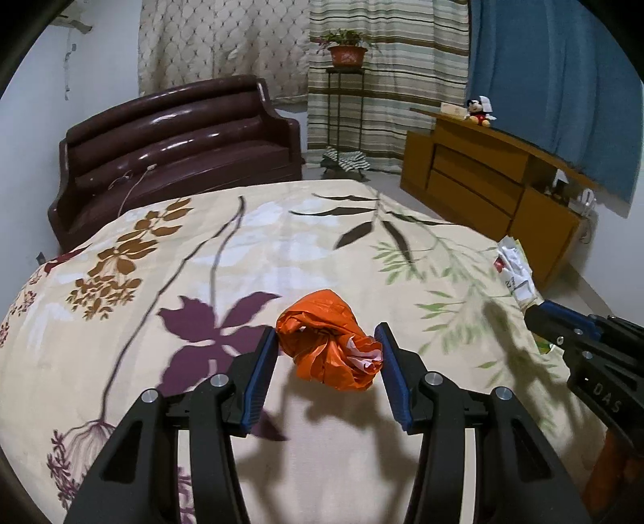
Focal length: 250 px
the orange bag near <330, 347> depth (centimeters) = 10.4
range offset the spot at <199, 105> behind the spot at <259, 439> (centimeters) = 136.0
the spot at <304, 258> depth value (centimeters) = 24.1
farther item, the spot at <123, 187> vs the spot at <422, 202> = spot at <422, 202>
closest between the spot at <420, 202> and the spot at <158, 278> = spot at <158, 278>
